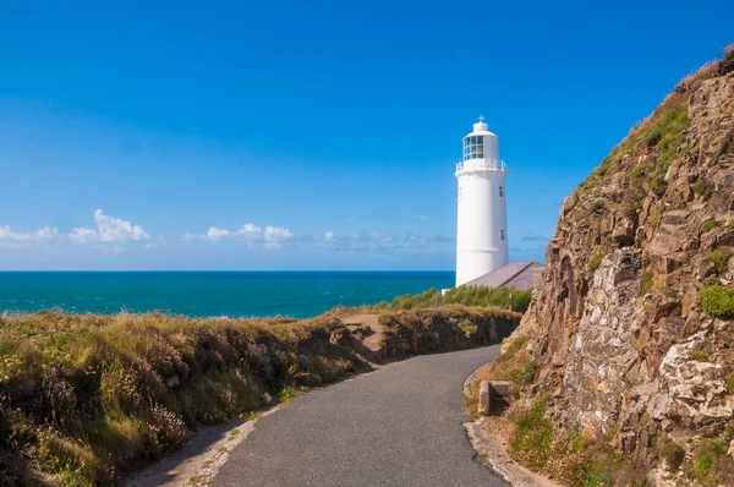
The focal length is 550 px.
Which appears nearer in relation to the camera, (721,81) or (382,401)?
(721,81)

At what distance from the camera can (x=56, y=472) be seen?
27.8 feet

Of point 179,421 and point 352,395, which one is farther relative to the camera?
point 352,395

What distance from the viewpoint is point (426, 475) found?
945 cm

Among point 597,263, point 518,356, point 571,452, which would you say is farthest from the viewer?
point 518,356

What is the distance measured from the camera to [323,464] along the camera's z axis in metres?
9.89

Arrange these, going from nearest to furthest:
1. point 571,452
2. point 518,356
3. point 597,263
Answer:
point 571,452 < point 597,263 < point 518,356

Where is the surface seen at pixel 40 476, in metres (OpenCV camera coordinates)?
(-4.87, 3.48, 8.28)

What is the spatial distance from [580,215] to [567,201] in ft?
6.68

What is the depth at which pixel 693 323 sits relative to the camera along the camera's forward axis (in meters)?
8.06

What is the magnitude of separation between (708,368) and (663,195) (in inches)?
149

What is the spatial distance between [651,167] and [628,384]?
459 cm

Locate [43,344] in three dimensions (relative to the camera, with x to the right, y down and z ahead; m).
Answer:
(-6.68, 2.08, 11.45)

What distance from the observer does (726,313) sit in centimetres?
767

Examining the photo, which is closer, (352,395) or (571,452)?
(571,452)

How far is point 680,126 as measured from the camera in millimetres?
11242

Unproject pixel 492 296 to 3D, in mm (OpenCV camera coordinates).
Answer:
(7807, 3313, 34531)

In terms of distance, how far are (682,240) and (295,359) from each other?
12251 mm

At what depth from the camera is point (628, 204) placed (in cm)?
1088

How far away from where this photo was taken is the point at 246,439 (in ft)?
37.6

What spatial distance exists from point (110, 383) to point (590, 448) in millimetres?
8955

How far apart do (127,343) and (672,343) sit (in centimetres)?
1086

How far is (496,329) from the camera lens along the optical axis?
98.3 feet
